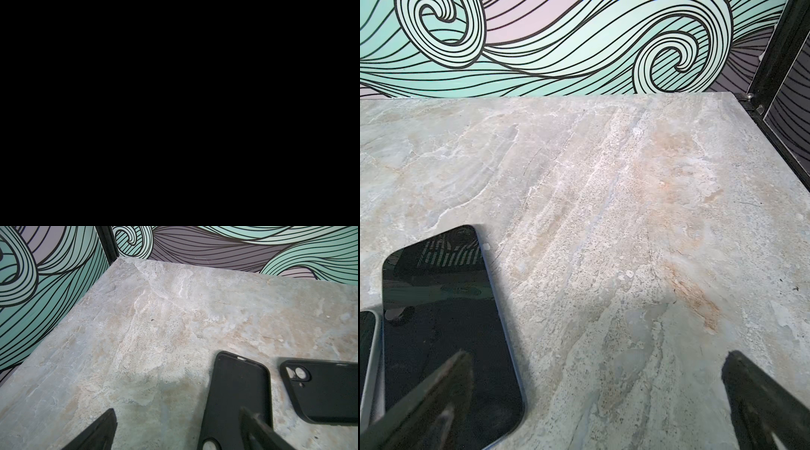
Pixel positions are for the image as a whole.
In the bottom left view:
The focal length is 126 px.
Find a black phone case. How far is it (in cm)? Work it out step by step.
Pixel: (238, 397)
Edge pixels: (207, 399), (272, 412)
Size in the image = √((272 − 207)² + (412 − 399)²) = 66 px
Actual size ≈ 7.8 cm
Depth = focal length × actual size / size in the image = 126 × 7.8 / 66 = 14.9 cm
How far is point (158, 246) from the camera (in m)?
0.368
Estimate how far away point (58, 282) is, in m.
0.265
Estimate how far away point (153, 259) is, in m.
0.395
